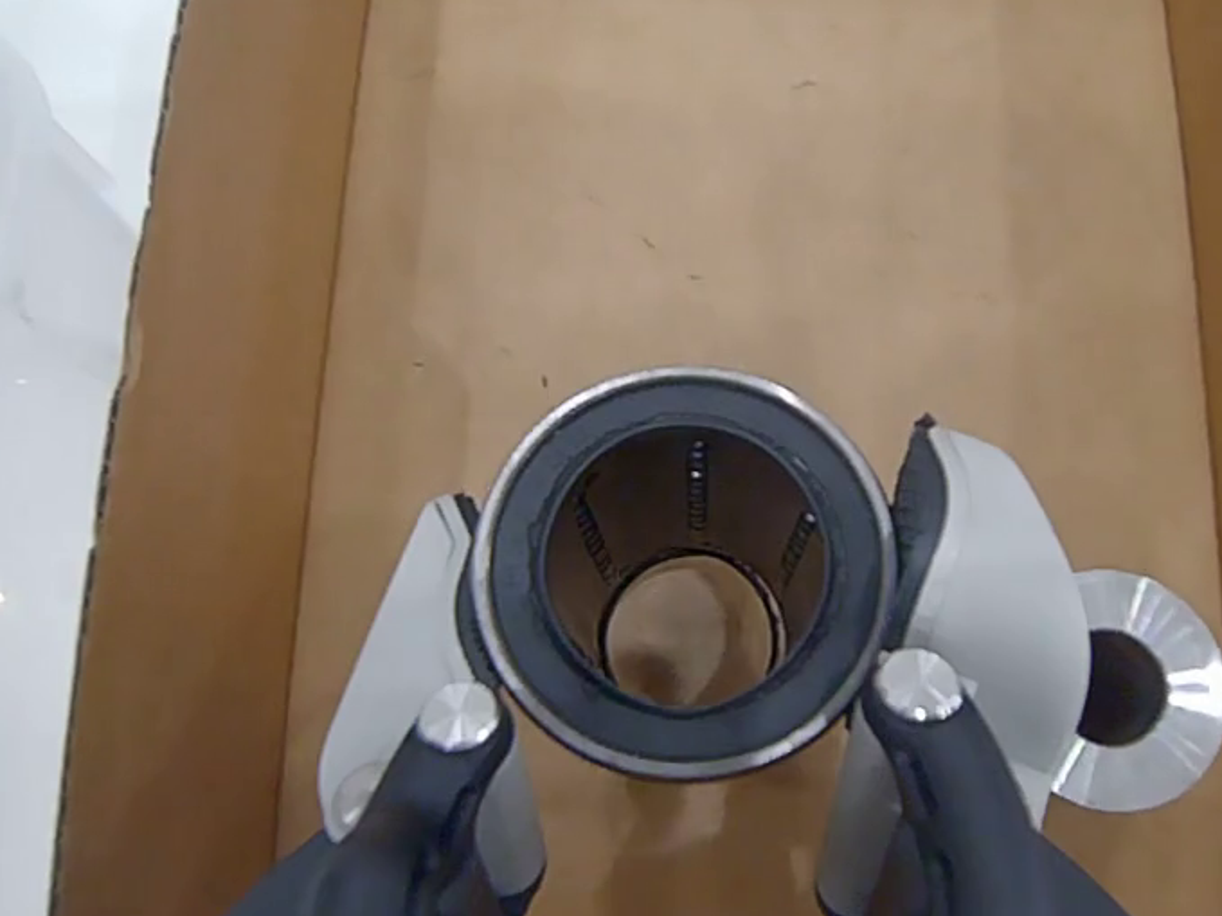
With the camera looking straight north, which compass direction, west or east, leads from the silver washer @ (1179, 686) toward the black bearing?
West.
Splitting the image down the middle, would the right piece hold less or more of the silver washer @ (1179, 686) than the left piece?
More.
